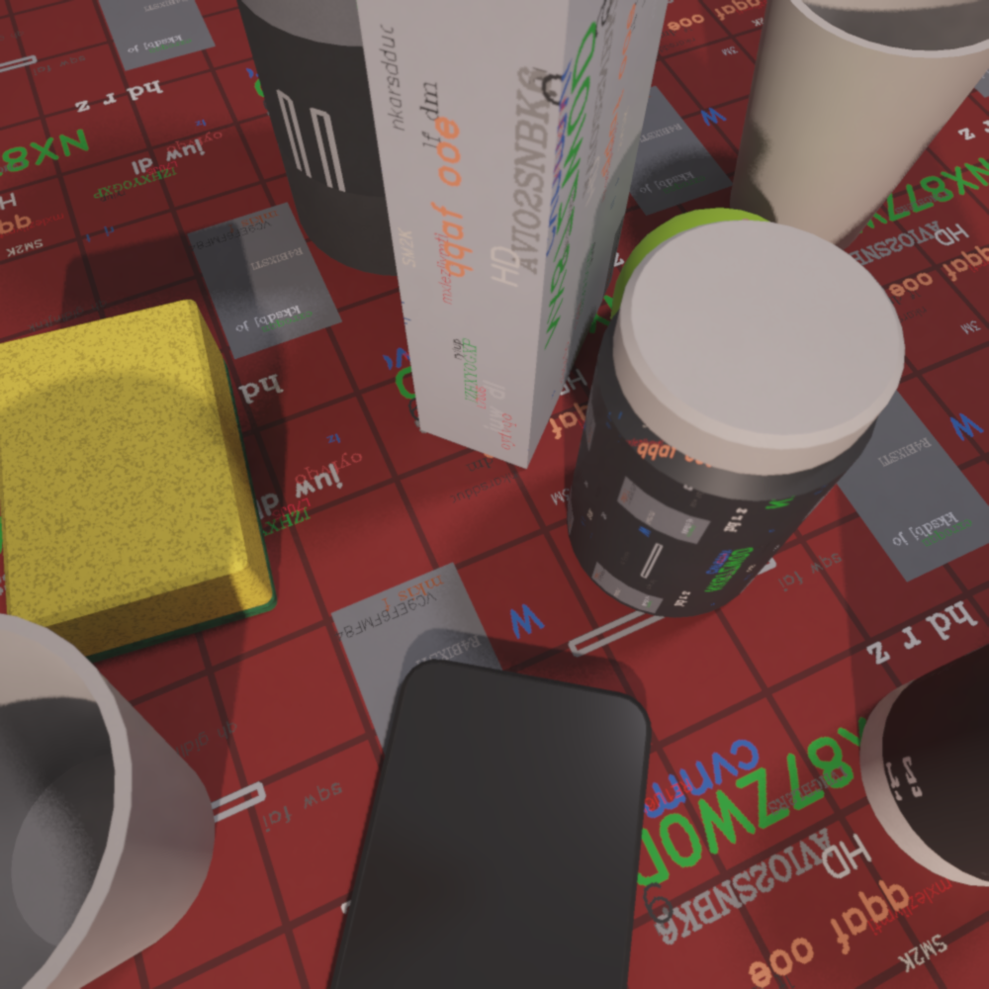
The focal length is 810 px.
**Tell me how far it is between point [152, 864] and the sponge at [127, 484].
(A) 38.4 cm (B) 10.8 cm (C) 72.2 cm (D) 20.4 cm**
B

**How far off is the sponge at [127, 484] from whoever took this picture?
(A) 45.2 cm (B) 23.0 cm (C) 16.4 cm (D) 32.3 cm**
B

**Which is closer: point [471, 687], point [152, 864]?
(A) point [152, 864] (B) point [471, 687]**
A

**How far does the camera sit from point [68, 359]?
(A) 24.9 cm (B) 7.5 cm (C) 13.7 cm**
A

**Say the depth of the jar at [725, 410].
(A) 3.4 cm (B) 15.8 cm (C) 7.3 cm**
B

**Estimate how far from the lens point [663, 433] is.
(A) 16.9 cm (B) 26.2 cm**
A

